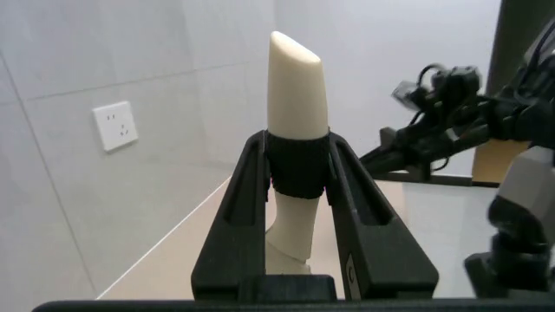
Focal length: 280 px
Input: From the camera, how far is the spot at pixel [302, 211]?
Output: 4.7 inches
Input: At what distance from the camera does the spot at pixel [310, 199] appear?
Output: 4.6 inches
